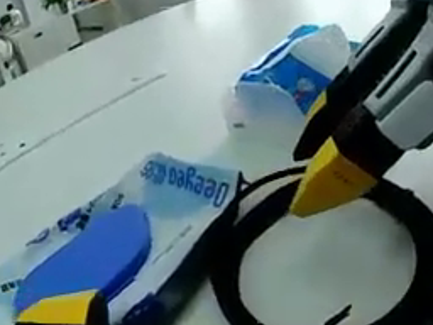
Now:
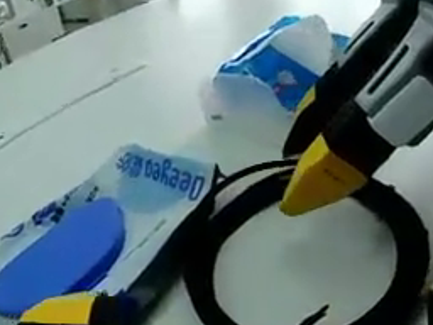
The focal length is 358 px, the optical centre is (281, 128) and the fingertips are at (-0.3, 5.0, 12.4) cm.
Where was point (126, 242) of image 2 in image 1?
[152, 248]
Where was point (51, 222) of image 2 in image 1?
[77, 228]
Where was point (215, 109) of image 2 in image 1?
[237, 117]
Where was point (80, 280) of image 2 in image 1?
[108, 284]
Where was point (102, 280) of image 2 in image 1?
[129, 284]
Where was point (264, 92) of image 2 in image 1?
[285, 100]
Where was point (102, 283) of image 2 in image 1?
[129, 287]
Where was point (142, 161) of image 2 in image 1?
[166, 169]
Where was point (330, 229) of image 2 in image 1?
[348, 231]
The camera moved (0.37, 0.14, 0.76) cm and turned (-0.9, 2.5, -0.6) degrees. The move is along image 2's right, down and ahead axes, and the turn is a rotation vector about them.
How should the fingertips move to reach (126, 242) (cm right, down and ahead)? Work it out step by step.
In image 1: (152, 248)
Lens distortion: too large to triangulate
Depth by eye ≈ 18.7 cm
Right of the camera ≈ -9.1 cm
Down from the camera ≈ 6.6 cm
Offset = (right, down, depth) - fingertips = (-9.1, 6.6, 18.7) - (-0.3, 5.0, 12.4) = (-8.8, 1.6, 6.3) cm
Between the fingers? no
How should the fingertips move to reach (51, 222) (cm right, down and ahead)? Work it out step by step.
In image 1: (77, 228)
Lens distortion: too large to triangulate
Depth by eye ≈ 21.4 cm
Right of the camera ≈ -16.7 cm
Down from the camera ≈ 6.8 cm
Offset = (right, down, depth) - fingertips = (-16.7, 6.8, 21.4) - (-0.3, 5.0, 12.4) = (-16.4, 1.8, 9.0) cm
Between the fingers? no
